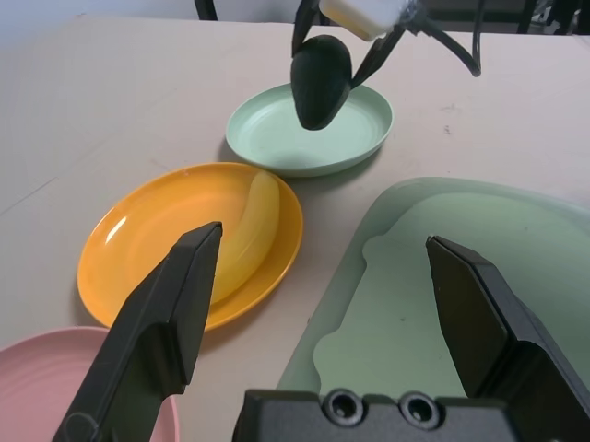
Q: How far into the scene is the spot at pixel [112, 352], counting from the camera?
A: Depth: 7.1 centimetres.
Q: Estimate depth: the spot at pixel [145, 380].
A: That's 7.7 centimetres.
Q: how far the spot at pixel [145, 380] from the spot at pixel [240, 343]
A: About 18.7 centimetres, straight-line.
Q: How far does the spot at pixel [30, 357] lie from the point of view of this shot?
A: I'd estimate 25.3 centimetres.
Q: Check which of the spot at pixel [511, 378] and the spot at pixel [357, 384] is farther from the camera.
A: The spot at pixel [357, 384] is more distant.
Q: Give me the range from the camera to the spot at pixel [240, 343].
A: I'd say 25.7 centimetres.
Q: If I'm looking through this camera, how far away is the spot at pixel [88, 343]?
A: 25.4 centimetres or so.
